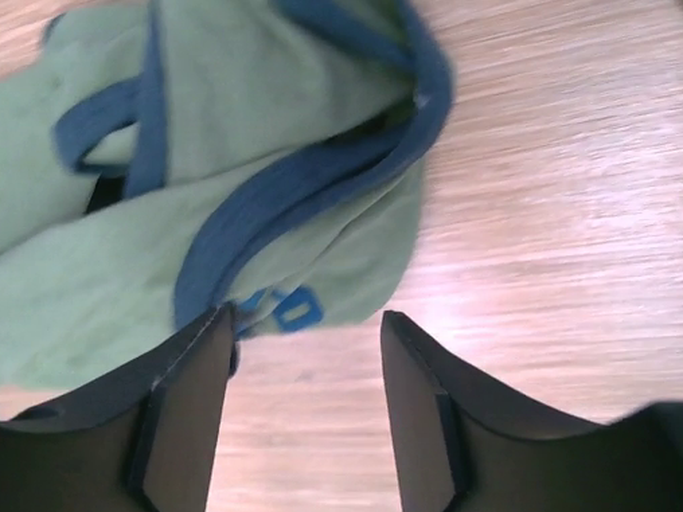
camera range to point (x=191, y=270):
7.8 in
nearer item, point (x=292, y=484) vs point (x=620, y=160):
point (x=620, y=160)
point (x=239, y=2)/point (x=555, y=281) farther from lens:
point (x=555, y=281)
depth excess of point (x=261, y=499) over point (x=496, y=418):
9.2 in
